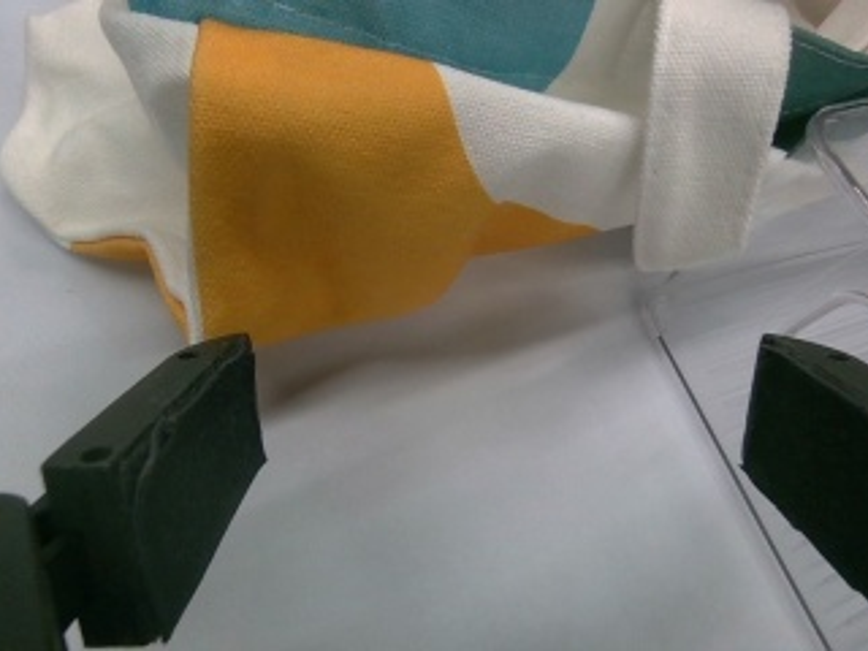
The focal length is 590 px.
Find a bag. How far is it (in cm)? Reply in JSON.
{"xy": [297, 147], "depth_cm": 9.7}
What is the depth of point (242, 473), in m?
0.088
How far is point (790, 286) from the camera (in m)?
0.205
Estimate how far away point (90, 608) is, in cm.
6.4
